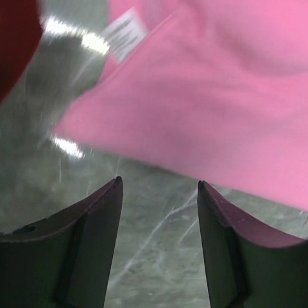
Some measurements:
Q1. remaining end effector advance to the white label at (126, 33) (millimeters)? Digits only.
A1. 107

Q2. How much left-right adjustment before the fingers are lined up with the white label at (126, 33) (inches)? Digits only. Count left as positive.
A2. +1.1

